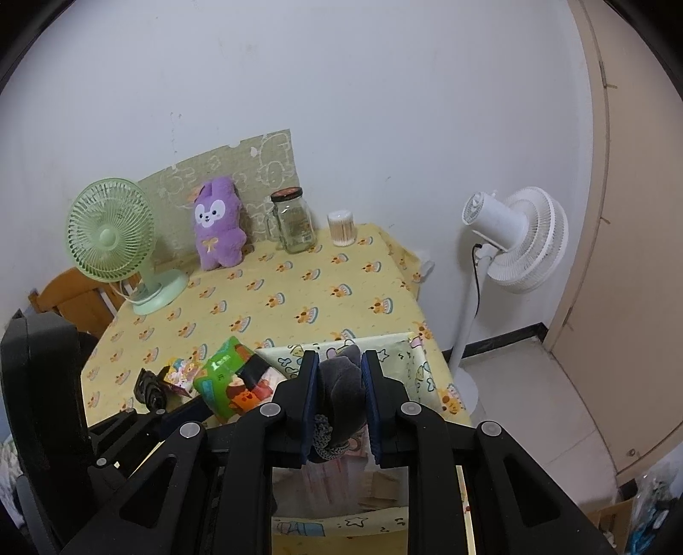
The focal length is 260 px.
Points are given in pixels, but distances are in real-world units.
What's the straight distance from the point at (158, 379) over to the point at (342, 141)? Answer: ~61.6 centimeters
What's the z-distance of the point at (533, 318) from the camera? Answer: ~101.9 centimeters
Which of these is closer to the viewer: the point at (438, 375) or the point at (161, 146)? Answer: the point at (438, 375)
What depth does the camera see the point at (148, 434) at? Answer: ~11.4 centimeters
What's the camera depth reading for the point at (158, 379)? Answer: ~29.7 centimeters
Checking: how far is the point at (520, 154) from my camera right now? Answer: ~58.1 centimeters
